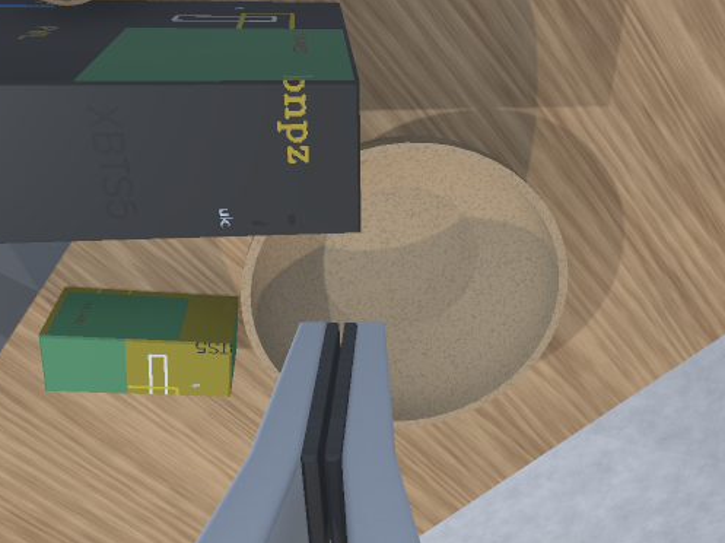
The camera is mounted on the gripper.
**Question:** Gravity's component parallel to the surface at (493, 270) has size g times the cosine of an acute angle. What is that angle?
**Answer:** 62°

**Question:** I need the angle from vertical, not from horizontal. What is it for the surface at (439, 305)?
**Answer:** 89°

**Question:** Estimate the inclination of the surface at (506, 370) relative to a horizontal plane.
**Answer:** 82°

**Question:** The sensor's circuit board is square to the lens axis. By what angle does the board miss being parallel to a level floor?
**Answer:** 29°

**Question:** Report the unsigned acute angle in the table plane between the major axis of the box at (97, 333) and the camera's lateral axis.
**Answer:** 6°

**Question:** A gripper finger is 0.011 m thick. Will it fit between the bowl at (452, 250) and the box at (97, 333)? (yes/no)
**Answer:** No

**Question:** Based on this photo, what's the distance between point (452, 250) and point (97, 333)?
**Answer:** 0.151 m

